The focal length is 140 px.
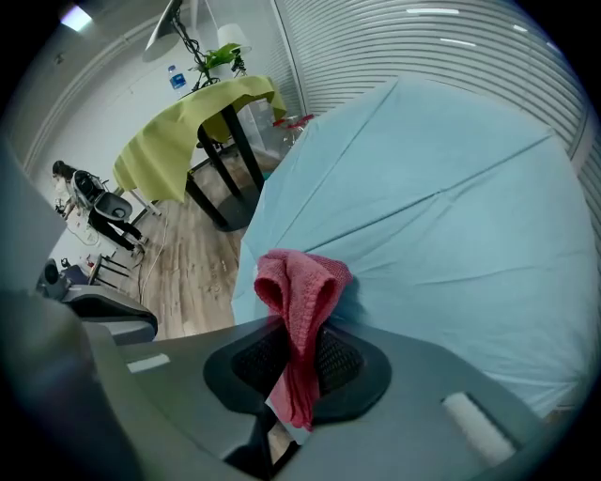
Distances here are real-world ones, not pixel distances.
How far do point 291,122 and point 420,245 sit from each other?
866 mm

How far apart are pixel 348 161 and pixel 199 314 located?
96.8 cm

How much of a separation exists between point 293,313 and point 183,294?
1080 mm

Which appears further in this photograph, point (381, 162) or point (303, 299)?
point (381, 162)

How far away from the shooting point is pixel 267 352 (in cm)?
6.9

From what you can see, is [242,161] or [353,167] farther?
[242,161]

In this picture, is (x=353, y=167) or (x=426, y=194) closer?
(x=426, y=194)

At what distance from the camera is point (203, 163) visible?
237.3 cm

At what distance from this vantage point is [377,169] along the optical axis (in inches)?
4.54

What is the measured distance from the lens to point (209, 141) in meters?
0.867

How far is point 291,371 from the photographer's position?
0.089m

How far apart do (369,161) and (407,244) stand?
91mm

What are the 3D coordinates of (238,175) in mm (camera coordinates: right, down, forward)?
(-752, -798, 1551)

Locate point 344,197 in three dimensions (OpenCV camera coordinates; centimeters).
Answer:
(4.2, -4.1, 12.9)

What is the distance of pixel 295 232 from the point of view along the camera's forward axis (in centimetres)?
15.7

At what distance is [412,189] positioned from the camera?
0.297 ft

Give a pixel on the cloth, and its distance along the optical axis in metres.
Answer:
[299, 302], 0.083 metres

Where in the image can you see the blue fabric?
(441, 206)

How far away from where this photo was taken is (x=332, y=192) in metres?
0.141
